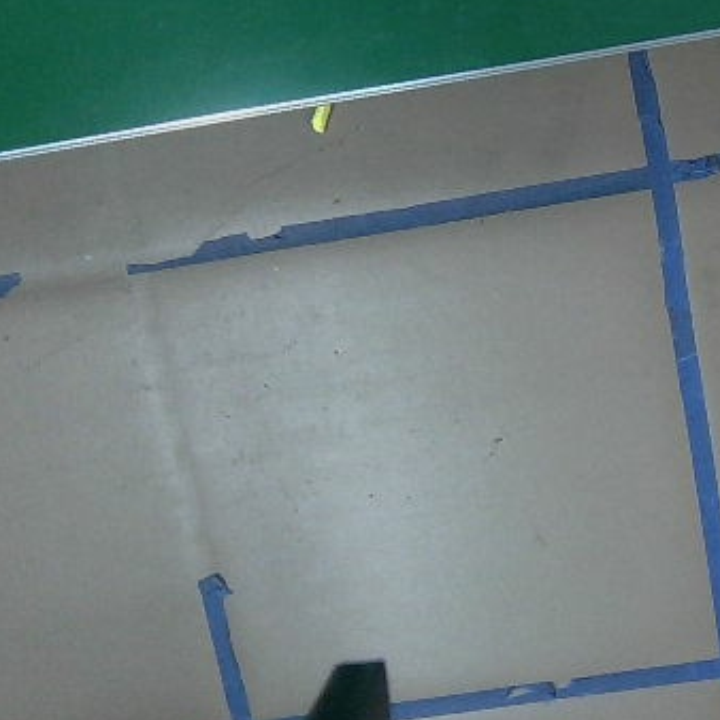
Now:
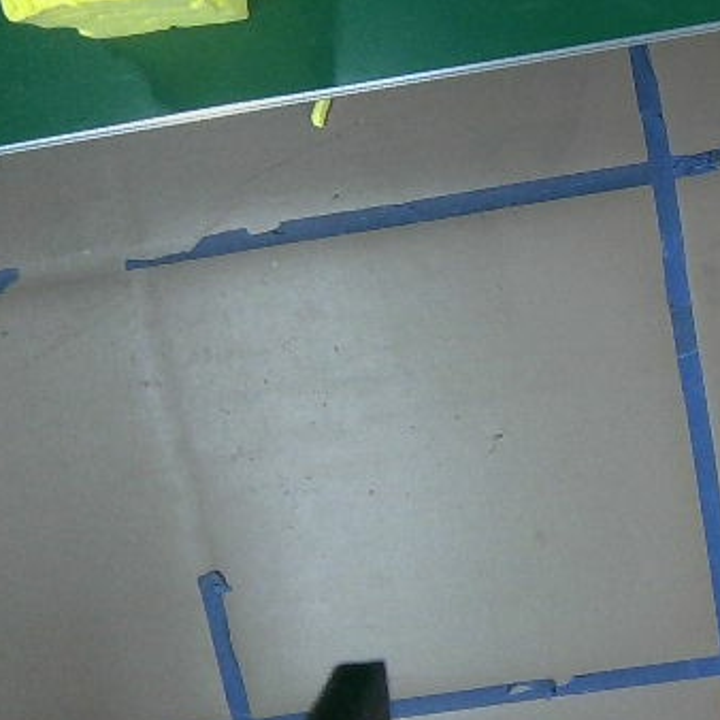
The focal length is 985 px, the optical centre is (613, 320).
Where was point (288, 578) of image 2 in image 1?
[289, 581]
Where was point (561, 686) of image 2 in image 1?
[560, 689]
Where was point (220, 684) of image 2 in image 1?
[220, 687]
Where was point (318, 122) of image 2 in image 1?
[318, 128]
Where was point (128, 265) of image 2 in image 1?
[130, 269]
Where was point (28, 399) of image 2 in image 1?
[30, 403]
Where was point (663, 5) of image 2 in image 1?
[662, 11]
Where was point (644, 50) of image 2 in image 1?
[643, 56]
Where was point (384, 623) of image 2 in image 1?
[385, 626]
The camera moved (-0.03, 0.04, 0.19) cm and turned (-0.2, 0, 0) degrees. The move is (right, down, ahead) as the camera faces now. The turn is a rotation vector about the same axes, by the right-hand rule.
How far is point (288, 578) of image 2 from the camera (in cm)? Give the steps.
Match in image 1: (289, 581)
Lens distortion: small
Without the rotation = (289, 581) rotated by (0.2, 0, 0) degrees = (289, 577)
Disparity in x = 289 - 288 = 1 px, too small to triangulate
Depth by eye ≈ 48.4 cm
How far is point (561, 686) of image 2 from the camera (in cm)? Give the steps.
Match in image 1: (560, 689)
Lens distortion: small
Without the rotation = (560, 689) rotated by (0.2, 0, 0) degrees = (560, 685)
Disparity in x = 560 - 561 = -1 px, too small to triangulate
Depth by eye ≈ 49.0 cm
